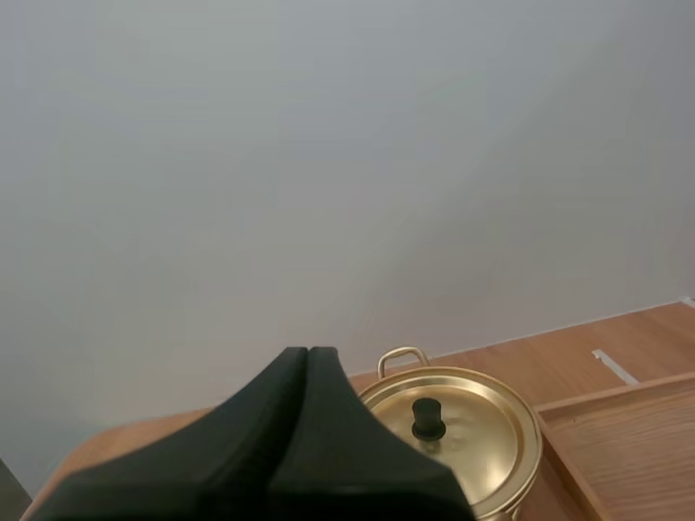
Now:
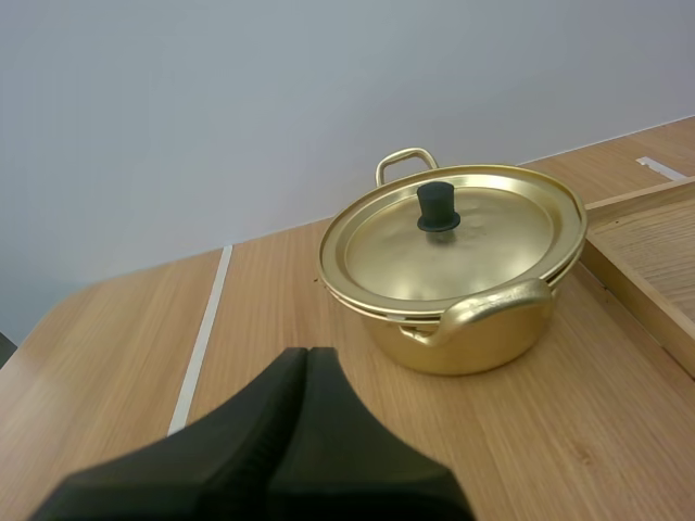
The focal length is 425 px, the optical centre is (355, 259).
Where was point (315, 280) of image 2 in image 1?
hidden
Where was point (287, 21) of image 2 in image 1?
[313, 234]
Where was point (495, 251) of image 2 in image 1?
[472, 465]
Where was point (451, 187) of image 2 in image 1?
[438, 403]
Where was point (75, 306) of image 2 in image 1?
[94, 452]
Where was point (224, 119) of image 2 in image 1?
[253, 300]
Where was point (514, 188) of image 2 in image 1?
[488, 396]
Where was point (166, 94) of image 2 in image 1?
[209, 280]
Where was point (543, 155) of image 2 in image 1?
[517, 337]
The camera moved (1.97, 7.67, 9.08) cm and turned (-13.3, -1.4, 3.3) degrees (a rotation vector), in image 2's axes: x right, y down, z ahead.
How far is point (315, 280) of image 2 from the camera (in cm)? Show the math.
Same point in image 1: hidden, so can't triangulate
Estimated depth ≈ 38.8 cm
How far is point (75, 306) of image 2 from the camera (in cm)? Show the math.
Same point in image 1: (94, 452)
Lens distortion: small
Without the rotation = (94, 452) rotated by (13.3, 1.4, -3.3) degrees = (135, 354)
Disparity in x = 135 - 75 = 60 px
Pixels from centre = 135 - 355 = -220 px
Depth = (focal length · move right - pixels from centre · move ahead) / disparity = (425 · 1.97 - (-220) · 9.08) / 60 = (837.25 - (-1997.6)) / 60 = 2834.85 / 60 = 47.2 cm
